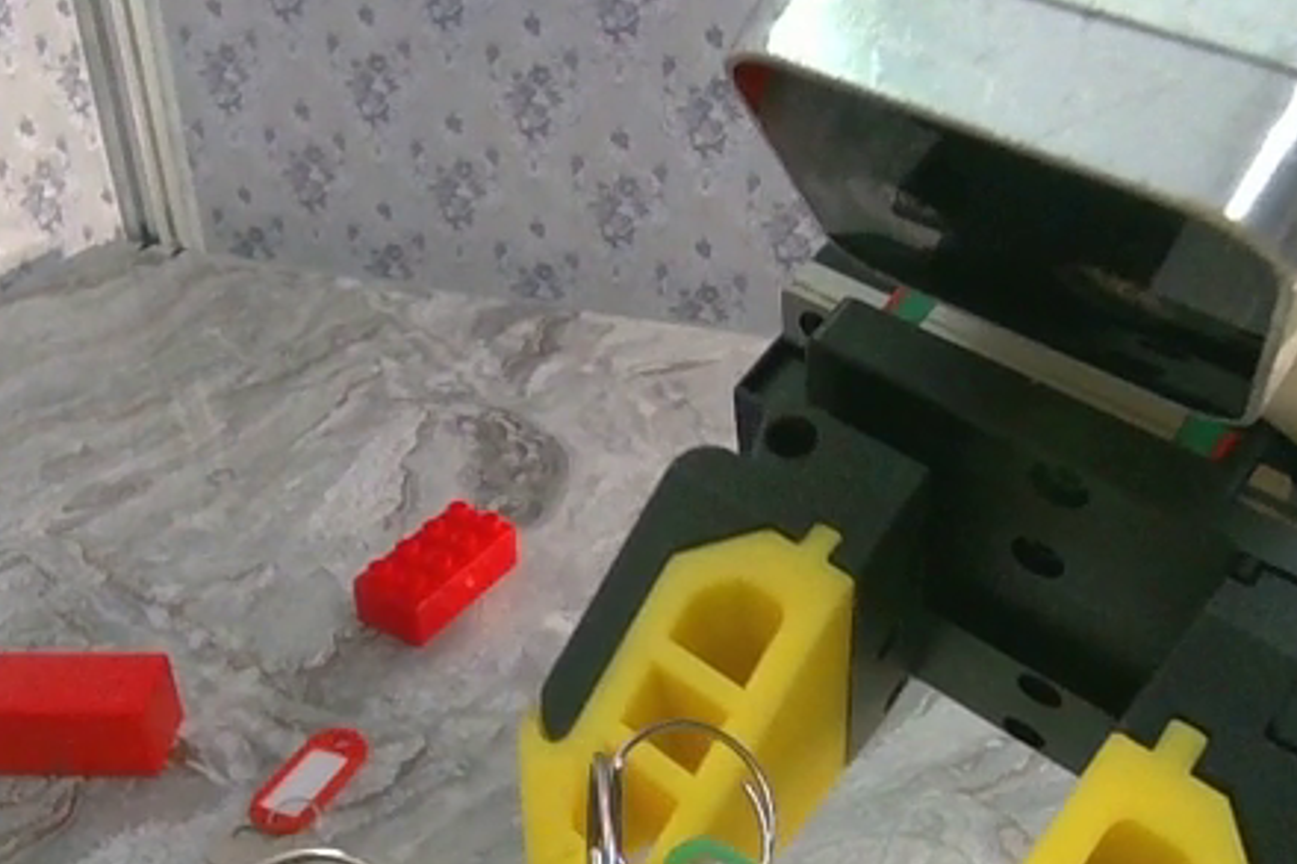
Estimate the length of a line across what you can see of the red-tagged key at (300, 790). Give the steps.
Actual size: about 4.6 cm
Edge pixels: (263, 828), (359, 732)
Size in pixels = sqrt((359 - 263)^2 + (828 - 732)^2) = 136 px
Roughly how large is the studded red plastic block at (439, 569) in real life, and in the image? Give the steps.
Actual size: about 6.5 cm
Edge pixels: (373, 623), (502, 520)
Size in pixels = sqrt((502 - 373)^2 + (623 - 520)^2) = 165 px
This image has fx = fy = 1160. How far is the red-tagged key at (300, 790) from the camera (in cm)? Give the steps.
Depth = focal length * actual size / size in pixels = 1160 * 4.6 / 136 = 39.2 cm
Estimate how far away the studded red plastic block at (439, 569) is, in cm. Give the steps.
Depth = focal length * actual size / size in pixels = 1160 * 6.5 / 165 = 45.7 cm
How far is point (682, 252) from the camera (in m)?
0.737
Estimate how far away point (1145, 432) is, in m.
0.123
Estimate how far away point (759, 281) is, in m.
0.729
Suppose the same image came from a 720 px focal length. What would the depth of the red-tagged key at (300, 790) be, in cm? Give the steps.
Depth = focal length * actual size / size in pixels = 720 * 4.6 / 136 = 24.4 cm
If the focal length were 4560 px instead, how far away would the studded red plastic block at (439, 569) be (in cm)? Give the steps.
Depth = focal length * actual size / size in pixels = 4560 * 6.5 / 165 = 179.6 cm
